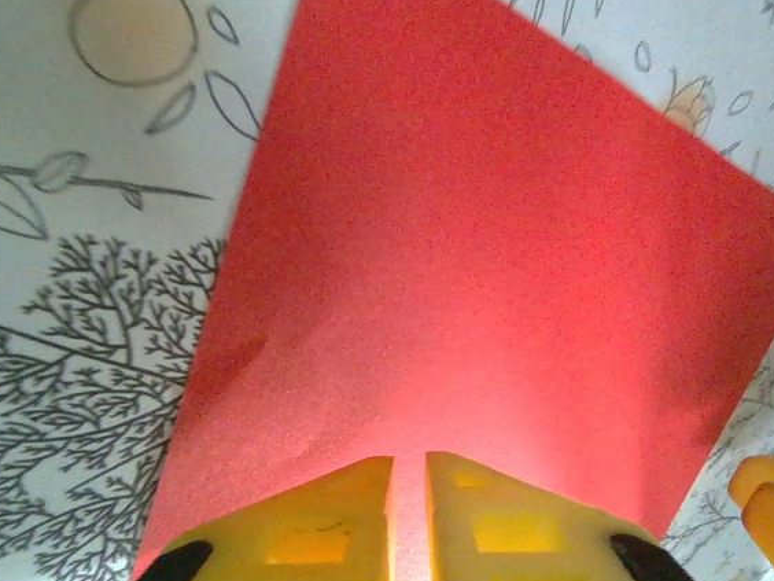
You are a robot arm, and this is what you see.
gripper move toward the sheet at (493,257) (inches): right 0.6, up 1.3, forward 0.9
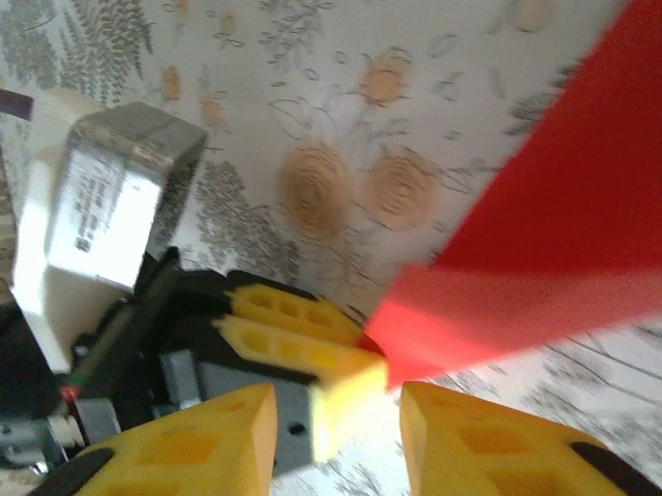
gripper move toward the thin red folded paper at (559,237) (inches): right 2.4, up 1.1, forward 1.3
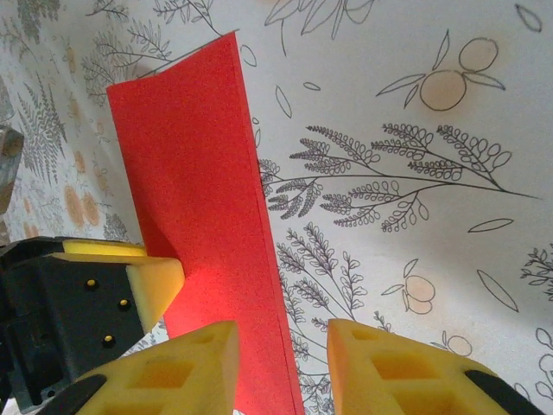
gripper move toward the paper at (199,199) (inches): left 1.6, up 0.1, forward 3.5
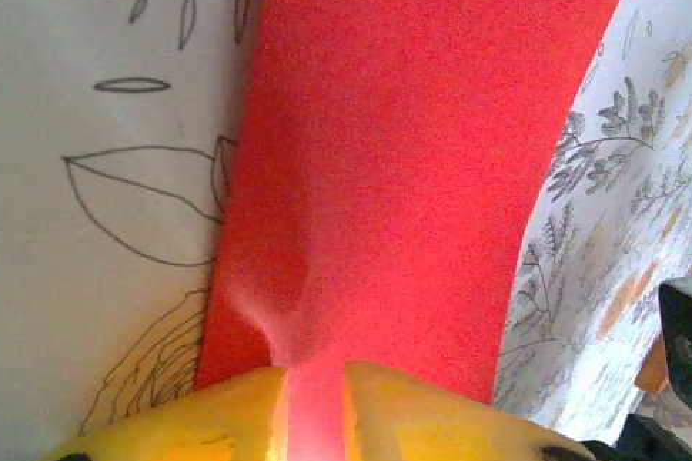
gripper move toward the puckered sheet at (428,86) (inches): right 0.7, up 1.9, forward 0.6
